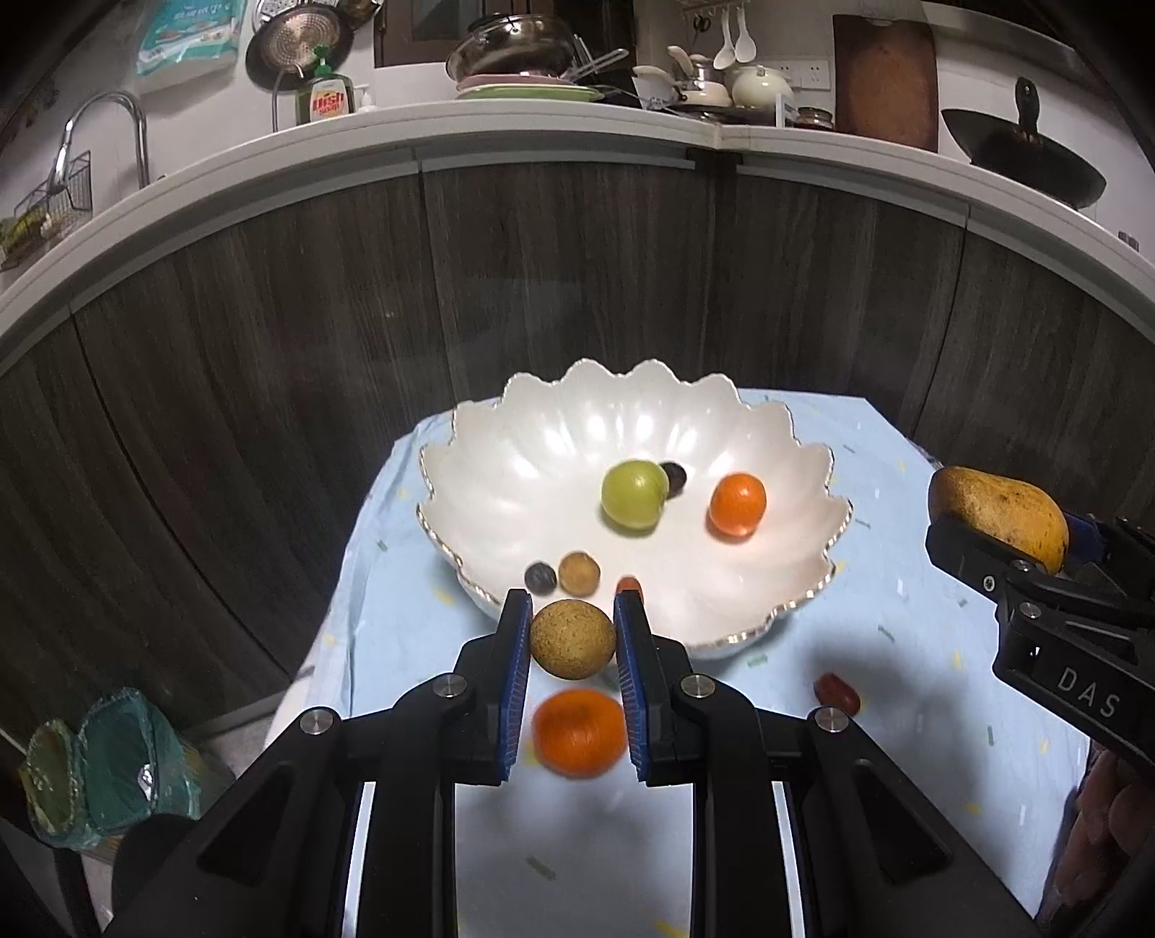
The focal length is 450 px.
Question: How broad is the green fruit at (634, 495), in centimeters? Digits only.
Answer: 4.5

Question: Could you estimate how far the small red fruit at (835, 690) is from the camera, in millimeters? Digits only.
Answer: 201

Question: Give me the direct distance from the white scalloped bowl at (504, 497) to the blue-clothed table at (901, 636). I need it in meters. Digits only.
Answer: 0.310

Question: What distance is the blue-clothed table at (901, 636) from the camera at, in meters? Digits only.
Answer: 0.232

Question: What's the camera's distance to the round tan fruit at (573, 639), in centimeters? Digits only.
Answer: 10.0

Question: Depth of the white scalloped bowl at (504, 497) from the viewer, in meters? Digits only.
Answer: 0.334

